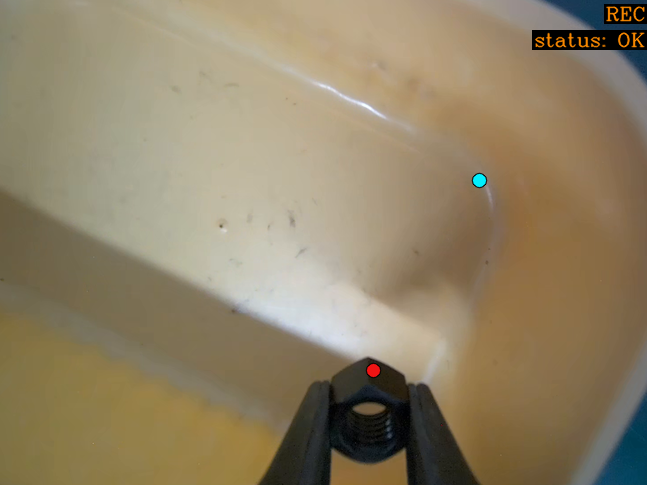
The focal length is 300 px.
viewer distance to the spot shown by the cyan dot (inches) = 4
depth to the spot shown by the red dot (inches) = 3
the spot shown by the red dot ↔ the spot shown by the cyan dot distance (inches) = 3
